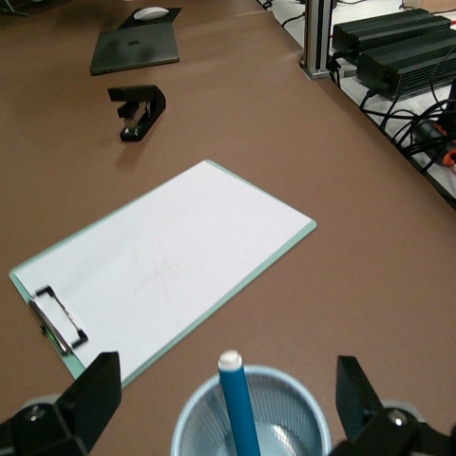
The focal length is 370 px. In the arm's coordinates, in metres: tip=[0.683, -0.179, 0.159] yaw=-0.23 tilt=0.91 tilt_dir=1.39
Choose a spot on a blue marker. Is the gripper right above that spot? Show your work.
Blue marker: pixel (237, 404)
Spot straight below the gripper: (247, 426)
Error right in the picture ≈ -0.006 m
Error up in the picture ≈ 0.008 m
Picture right, in the arm's axes = (cos(yaw), sin(yaw)) = (cos(-0.23), sin(-0.23)) = (0.974, -0.228)
Picture up, in the arm's axes = (-sin(yaw), cos(yaw)) = (0.228, 0.974)
Move = error right × picture right + error up × picture up = -0.006 × (0.974, -0.228) + 0.008 × (0.228, 0.974) = (-0.004, 0.009) m
Goal = tip + move = (0.683, -0.179) + (-0.004, 0.009) = (0.679, -0.170) m
Distance to move = √((-0.004)² + 0.009²) = 0.010 m
Lined up (within 0.02 m)? 0.010 < 0.02, so yes
